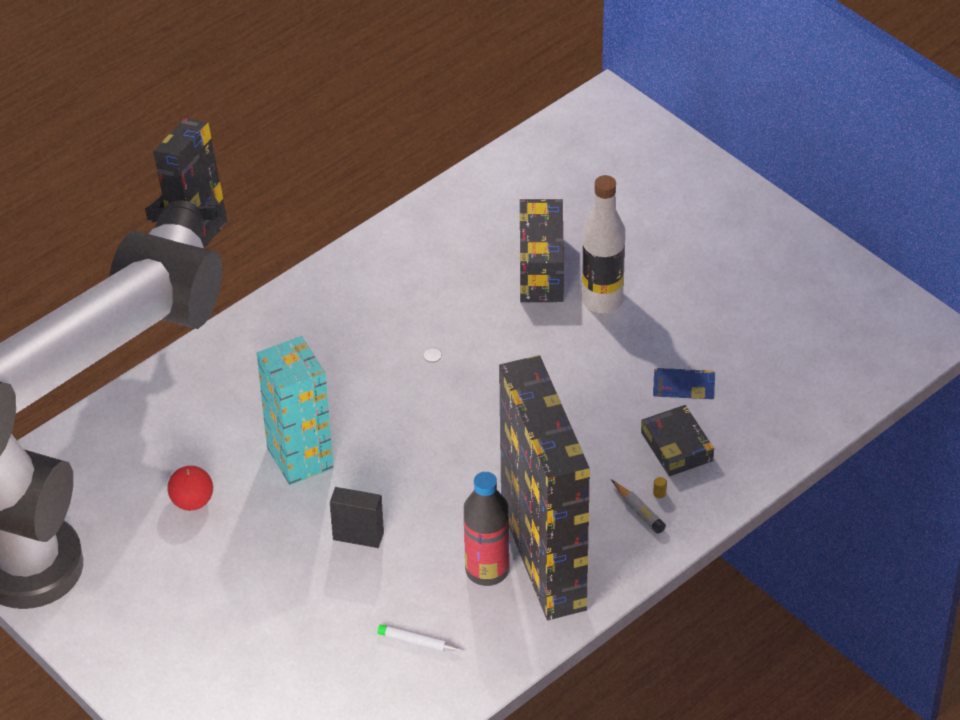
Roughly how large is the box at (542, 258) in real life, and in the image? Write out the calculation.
Actual size ≈ 15.2 cm
Edge pixels: (542, 199), (542, 301)
Size in the image = 301 − 199 = 102 px
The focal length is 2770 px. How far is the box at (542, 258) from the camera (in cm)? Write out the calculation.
Distance from the camera = focal length × actual size ÷ size in the image = 2770 × 15.2 ÷ 102 = 412.8 cm
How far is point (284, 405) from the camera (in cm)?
366.5
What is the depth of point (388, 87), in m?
5.737
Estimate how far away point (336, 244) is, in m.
4.099
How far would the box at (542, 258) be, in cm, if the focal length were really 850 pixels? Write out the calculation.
Distance from the camera = focal length × actual size ÷ size in the image = 850 × 15.2 ÷ 102 = 126.7 cm
